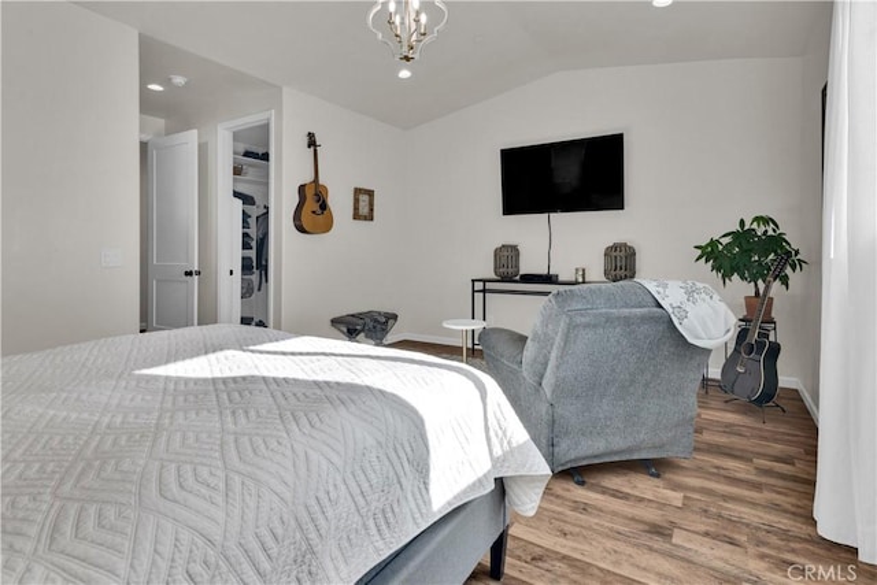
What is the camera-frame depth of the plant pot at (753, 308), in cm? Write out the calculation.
Edge pixels: (744, 307), (772, 307)
Real size parallel to the image plane ~ 20.2 cm
Apparent size = 772 - 744 = 28 px
Focal length ~ 470 px
Depth = focal length * real size / apparent size = 470 * 20.2 / 28 = 339.1 cm
